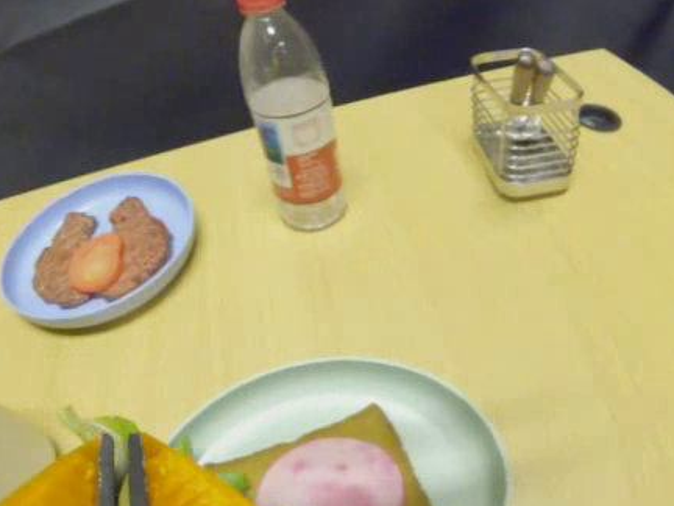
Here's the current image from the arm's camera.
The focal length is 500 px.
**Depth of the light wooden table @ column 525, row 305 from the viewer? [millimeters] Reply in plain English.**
372 mm, roughly.

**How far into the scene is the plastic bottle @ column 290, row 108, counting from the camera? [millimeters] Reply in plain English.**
Depth: 367 mm.

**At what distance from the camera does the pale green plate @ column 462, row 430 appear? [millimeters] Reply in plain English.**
Its depth is about 289 mm.

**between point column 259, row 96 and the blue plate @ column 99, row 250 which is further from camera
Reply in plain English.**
The blue plate @ column 99, row 250 is the more distant one.

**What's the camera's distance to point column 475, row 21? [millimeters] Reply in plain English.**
Point column 475, row 21 sits about 705 mm away.

